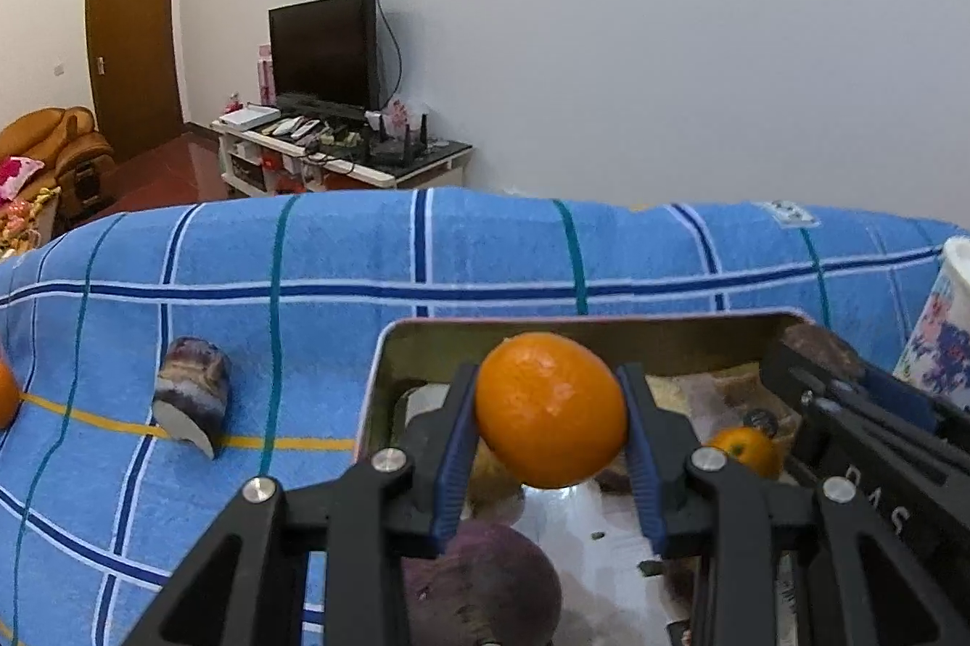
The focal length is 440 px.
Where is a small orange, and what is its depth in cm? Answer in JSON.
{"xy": [551, 404], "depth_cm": 9.2}
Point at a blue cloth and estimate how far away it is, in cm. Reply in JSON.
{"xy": [305, 369], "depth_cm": 19.0}
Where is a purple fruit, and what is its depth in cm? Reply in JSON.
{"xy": [482, 605], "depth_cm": 8.5}
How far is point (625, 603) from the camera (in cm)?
12.2
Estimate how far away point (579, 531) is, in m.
0.147
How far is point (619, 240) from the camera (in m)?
0.235
